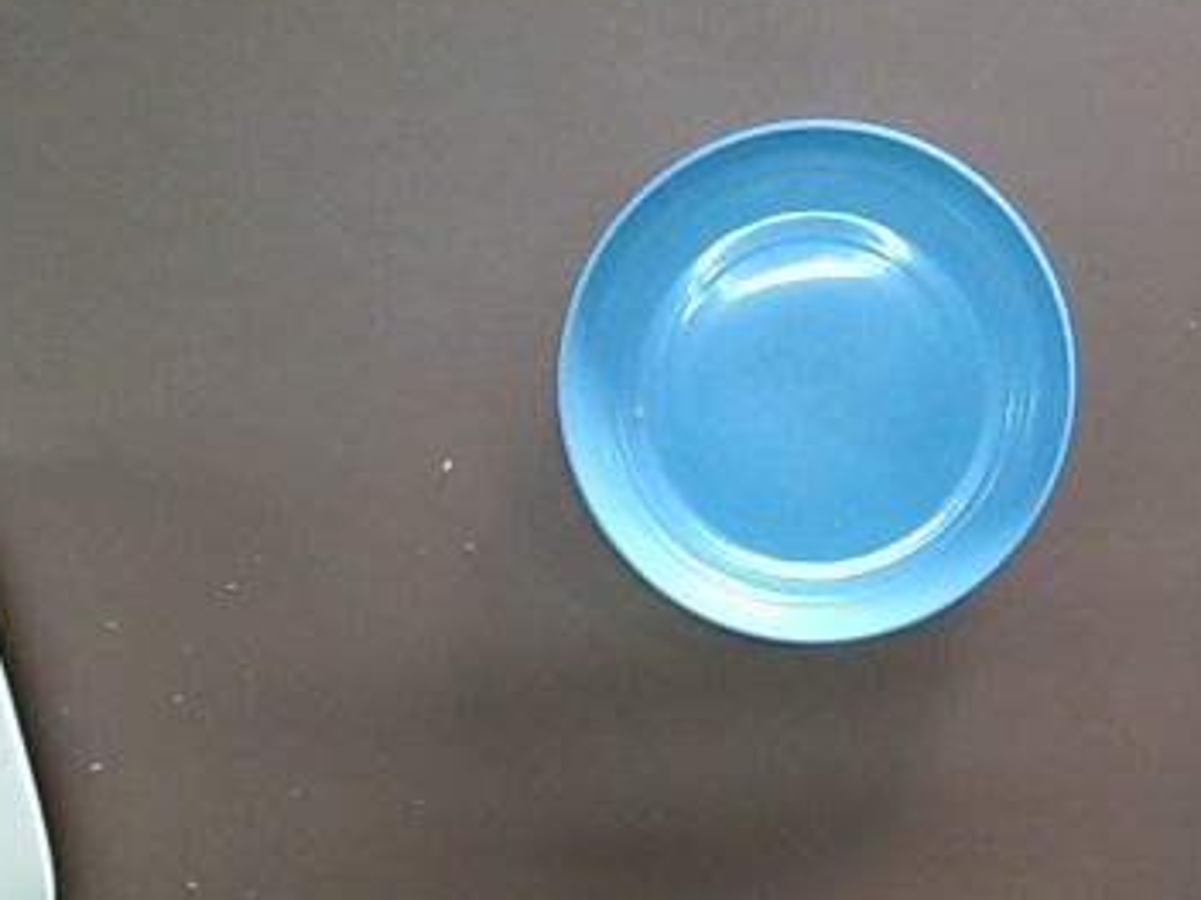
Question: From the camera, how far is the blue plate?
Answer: ~522 millimeters

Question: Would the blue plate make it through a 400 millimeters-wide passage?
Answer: yes

